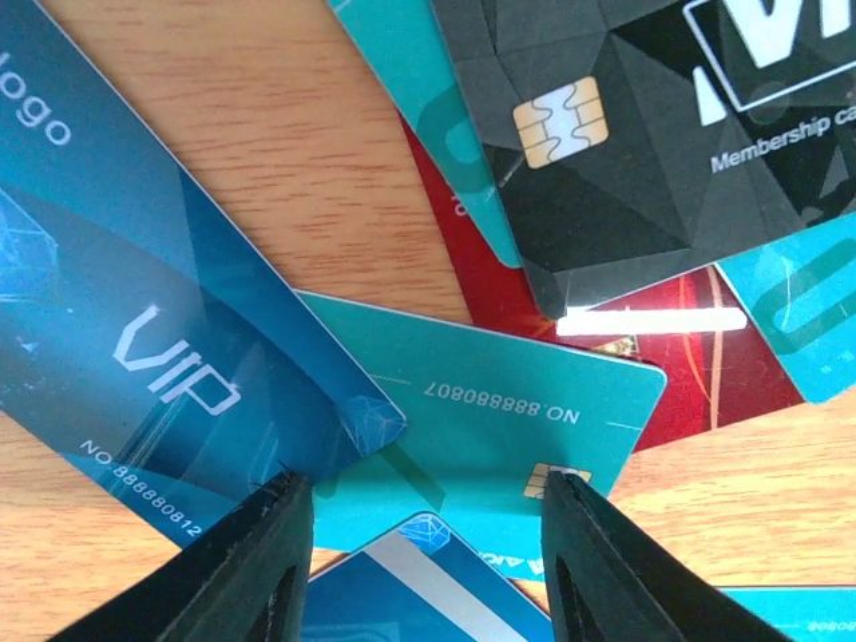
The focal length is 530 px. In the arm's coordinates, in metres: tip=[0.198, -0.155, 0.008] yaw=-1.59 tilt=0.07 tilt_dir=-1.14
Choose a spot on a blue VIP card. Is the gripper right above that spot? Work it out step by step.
Blue VIP card: at (417, 585)
Where the gripper would land: (426, 492)
Offset right in the image ~ -0.002 m
Offset up in the image ~ -0.025 m
Image right, in the arm's axes = (cos(yaw), sin(yaw)) = (cos(-1.59), sin(-1.59)) = (-0.019, -1.000)
Image up, in the arm's axes = (-sin(yaw), cos(yaw)) = (1.000, -0.019)
Move = offset right * image right + offset up * image up = -0.002 * (-0.019, -1.000) + (-0.025) * (1.000, -0.019) = (-0.025, 0.002) m
New position = tip + move = (0.198, -0.155) + (-0.025, 0.002) = (0.173, -0.153) m
Length of the move = sqrt((-0.025)**2 + 0.002**2) = 0.025 m
Lined up (within 0.02 m)? 0.025 >= 0.02, so no
